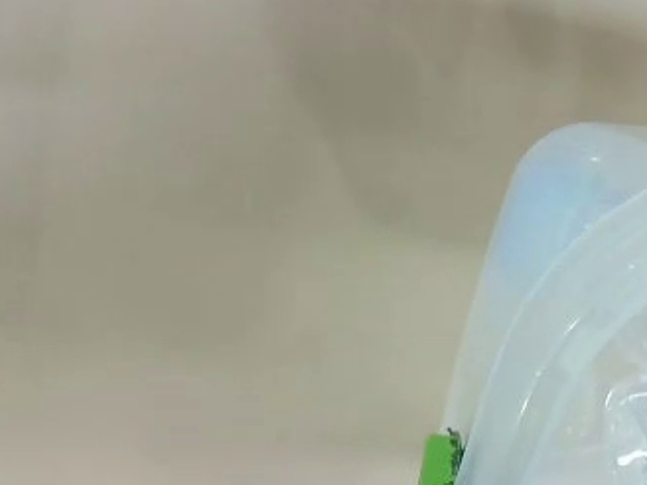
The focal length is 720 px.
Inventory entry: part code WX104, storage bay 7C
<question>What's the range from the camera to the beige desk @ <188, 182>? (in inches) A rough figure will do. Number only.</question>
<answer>12</answer>
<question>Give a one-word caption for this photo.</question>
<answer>Plastic</answer>
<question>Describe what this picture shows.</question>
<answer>A close view of a blurry beige surface, with translucent whitish plastic at the right and a small bright green piece at the bottom edge.</answer>
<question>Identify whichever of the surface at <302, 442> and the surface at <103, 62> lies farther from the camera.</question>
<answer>surface at <302, 442></answer>
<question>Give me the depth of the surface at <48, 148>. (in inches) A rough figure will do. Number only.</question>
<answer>11</answer>
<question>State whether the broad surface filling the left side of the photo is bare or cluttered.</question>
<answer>The surface on the left side is bare.</answer>
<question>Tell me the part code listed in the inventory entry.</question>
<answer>The part code is WX104.</answer>
